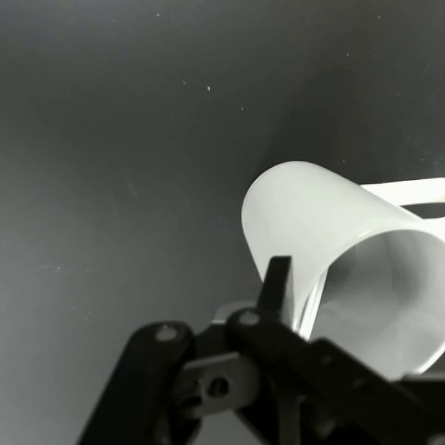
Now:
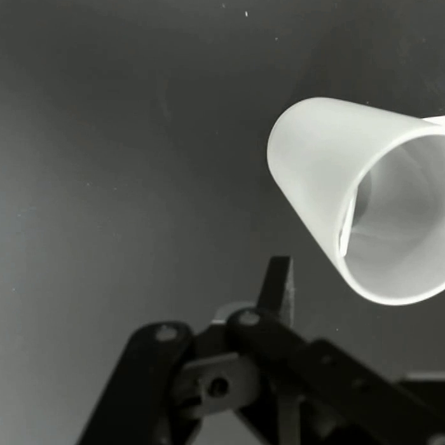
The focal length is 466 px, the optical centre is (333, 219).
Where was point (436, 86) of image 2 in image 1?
[415, 137]
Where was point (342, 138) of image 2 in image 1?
[300, 226]
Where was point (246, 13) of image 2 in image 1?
[208, 87]
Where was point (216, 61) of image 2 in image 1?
[182, 136]
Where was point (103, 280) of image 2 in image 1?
[84, 354]
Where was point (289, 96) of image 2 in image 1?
[261, 161]
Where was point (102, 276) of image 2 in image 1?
[82, 350]
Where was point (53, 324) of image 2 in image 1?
[36, 399]
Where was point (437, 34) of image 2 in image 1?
[412, 86]
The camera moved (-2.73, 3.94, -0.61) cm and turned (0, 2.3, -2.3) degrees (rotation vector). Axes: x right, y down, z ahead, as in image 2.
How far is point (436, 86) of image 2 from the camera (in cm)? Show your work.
Match in image 1: (415, 137)
Lens distortion: small
Without the rotation = (415, 137) rotated by (0, -2.3, 2.3) degrees = (399, 140)
Shift in y = 140 - 86 = 54 px
Pixels from centre = 140 - 219 = -79 px
Depth = (focal length * move down - pixels from centre * move ahead) / shift = (466 * 3.94 - (-79) * (-0.61)) / 54 = (1836.04 - 48.19) / 54 = 1787.85 / 54 = 33.1 cm
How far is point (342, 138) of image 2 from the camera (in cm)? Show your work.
Match in image 1: (300, 226)
Lens distortion: small
Without the rotation = (300, 226) rotated by (0, -2.3, 2.3) degrees = (281, 224)
Shift in y = 224 - 138 = 86 px
Pixels from centre = 224 - 219 = 5 px
Depth = (focal length * move down - pixels from centre * move ahead) / shift = (466 * 3.94 - 5 * (-0.61)) / 86 = (1836.04 - (-3.05)) / 86 = 1839.09 / 86 = 21.4 cm
